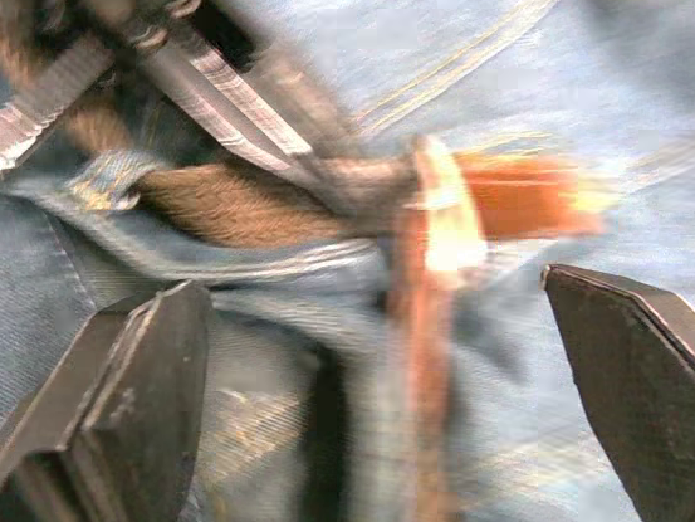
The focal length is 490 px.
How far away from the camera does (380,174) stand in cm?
12.6

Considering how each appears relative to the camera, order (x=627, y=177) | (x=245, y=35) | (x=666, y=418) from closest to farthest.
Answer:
(x=666, y=418), (x=245, y=35), (x=627, y=177)

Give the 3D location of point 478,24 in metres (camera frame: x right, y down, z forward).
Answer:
(0.057, -0.102, 0.217)

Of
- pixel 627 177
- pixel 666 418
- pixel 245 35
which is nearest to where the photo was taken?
pixel 666 418

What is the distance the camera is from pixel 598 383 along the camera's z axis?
0.083 meters

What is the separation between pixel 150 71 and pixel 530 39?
17.4cm

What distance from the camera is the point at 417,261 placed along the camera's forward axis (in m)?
0.114

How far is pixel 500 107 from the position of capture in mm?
202

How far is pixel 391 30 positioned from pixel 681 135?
130 mm

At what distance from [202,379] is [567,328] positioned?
7.0cm

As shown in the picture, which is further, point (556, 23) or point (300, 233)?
point (556, 23)

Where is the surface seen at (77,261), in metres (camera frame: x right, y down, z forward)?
(-0.071, 0.000, 0.129)

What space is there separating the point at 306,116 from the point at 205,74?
0.025m

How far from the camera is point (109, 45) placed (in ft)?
0.368

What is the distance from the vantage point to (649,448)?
71 mm

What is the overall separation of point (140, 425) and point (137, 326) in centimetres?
1.4

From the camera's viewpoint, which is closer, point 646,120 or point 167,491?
point 167,491

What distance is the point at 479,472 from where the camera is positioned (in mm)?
131

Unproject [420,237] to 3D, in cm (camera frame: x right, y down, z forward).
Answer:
(1.7, -0.5, 11.3)

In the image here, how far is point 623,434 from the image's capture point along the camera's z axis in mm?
77

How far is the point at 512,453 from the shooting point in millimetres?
136

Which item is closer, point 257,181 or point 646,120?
point 257,181
